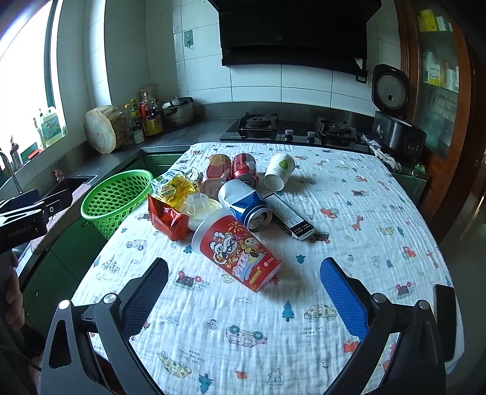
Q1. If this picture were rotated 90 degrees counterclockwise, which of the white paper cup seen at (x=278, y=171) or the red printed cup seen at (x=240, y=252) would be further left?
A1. the white paper cup

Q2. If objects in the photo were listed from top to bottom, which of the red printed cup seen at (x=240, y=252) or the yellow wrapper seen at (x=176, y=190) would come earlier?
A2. the yellow wrapper

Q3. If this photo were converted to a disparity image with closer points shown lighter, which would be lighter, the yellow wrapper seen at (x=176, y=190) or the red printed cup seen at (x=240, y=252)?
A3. the red printed cup

